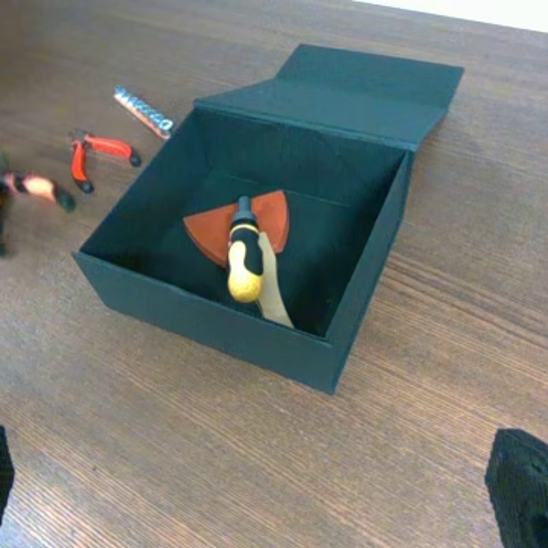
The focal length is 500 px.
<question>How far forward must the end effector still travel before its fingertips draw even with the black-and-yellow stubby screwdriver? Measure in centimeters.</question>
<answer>29.8 centimeters forward.</answer>
